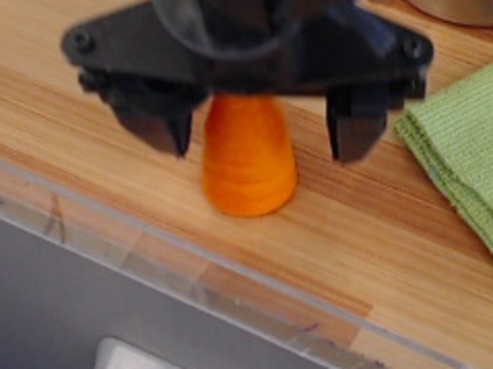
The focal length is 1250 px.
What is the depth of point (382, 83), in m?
0.35
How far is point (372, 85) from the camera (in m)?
0.35
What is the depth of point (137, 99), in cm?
35.4
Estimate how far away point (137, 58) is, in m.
0.34
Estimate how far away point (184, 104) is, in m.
0.40
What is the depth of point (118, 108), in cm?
35.3
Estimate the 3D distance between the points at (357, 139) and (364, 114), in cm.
2.1
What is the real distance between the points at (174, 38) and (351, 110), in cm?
7.3
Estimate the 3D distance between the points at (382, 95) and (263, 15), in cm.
9.0
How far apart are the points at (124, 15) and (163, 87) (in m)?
0.03
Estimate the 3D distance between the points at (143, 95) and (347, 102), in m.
0.06
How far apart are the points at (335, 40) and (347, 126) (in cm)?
3.0
